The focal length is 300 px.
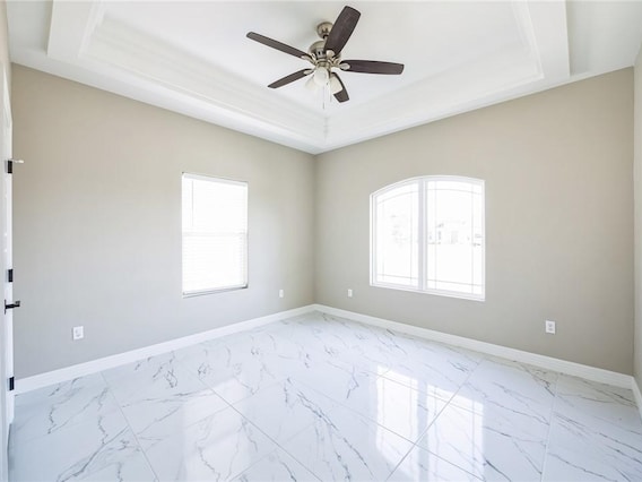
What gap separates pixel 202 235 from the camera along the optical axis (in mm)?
3841

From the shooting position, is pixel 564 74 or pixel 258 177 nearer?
pixel 564 74

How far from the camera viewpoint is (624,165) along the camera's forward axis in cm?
273

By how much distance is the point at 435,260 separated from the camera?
3.95 meters

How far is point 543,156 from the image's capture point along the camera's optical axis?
3.12 m

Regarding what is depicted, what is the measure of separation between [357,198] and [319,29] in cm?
252

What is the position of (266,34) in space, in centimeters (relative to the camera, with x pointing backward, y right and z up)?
(-264, -49, 181)

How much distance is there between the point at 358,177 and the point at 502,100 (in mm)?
2022

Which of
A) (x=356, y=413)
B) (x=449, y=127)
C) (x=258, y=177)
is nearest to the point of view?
(x=356, y=413)

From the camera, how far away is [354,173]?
15.6 feet

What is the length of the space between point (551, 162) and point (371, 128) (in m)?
2.03

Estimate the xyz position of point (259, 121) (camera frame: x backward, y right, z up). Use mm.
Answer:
(-3748, -774, 1487)

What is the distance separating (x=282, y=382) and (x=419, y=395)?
47.6 inches

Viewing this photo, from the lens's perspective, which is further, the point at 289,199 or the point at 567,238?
the point at 289,199

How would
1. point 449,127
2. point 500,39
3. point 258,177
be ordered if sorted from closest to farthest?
point 500,39 < point 449,127 < point 258,177

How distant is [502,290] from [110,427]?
379 cm

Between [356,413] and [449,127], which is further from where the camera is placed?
[449,127]

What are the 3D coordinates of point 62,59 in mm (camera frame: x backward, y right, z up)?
(-2439, -2132, 1495)

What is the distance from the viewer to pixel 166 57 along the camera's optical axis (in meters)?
2.83

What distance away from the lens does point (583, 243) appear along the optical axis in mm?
2920

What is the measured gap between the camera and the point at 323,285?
5186mm

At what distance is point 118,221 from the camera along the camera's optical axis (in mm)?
3092

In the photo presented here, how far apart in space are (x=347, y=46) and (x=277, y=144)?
2.07 meters
